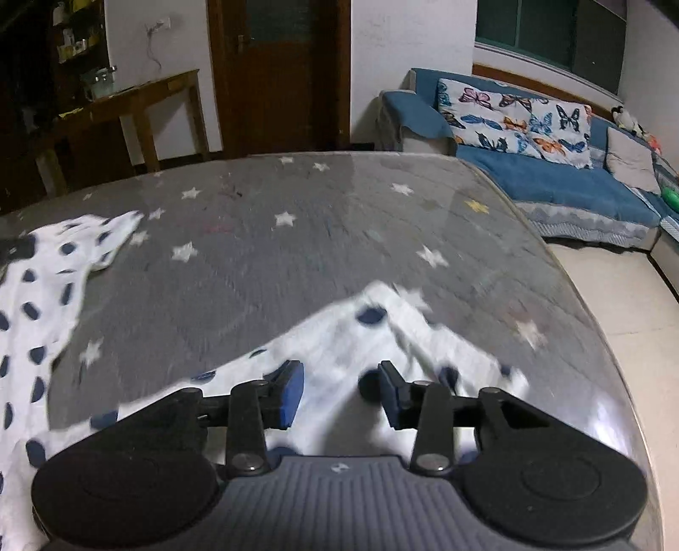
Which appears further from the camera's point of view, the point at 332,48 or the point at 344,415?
the point at 332,48

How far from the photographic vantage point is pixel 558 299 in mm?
209

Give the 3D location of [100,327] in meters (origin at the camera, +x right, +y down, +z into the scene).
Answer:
(-0.183, 0.026, 0.190)

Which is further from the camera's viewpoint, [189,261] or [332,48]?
[332,48]

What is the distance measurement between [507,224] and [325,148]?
210.3 centimetres

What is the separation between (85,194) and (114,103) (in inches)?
42.06

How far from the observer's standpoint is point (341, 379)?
0.169 m

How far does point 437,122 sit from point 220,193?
3.543ft

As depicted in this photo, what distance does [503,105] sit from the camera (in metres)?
1.434

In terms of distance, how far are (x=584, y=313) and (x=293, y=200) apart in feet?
0.951

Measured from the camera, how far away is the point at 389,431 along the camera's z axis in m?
0.147

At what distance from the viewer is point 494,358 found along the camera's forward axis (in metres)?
0.175

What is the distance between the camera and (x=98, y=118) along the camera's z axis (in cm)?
96.9

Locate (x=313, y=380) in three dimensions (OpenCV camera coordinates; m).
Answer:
(-0.014, 0.047, 0.168)

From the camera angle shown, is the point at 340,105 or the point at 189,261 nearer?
the point at 189,261

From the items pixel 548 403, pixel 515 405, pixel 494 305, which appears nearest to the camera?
pixel 515 405

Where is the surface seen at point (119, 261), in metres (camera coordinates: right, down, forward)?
(-0.209, -0.031, 0.245)

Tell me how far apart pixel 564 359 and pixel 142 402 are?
0.270 meters

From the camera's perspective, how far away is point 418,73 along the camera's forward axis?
146.2 centimetres

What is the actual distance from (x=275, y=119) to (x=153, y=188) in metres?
1.932

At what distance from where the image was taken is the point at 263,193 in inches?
12.53

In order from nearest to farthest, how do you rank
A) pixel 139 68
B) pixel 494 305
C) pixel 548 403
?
pixel 548 403 < pixel 494 305 < pixel 139 68

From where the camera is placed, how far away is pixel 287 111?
1.906m
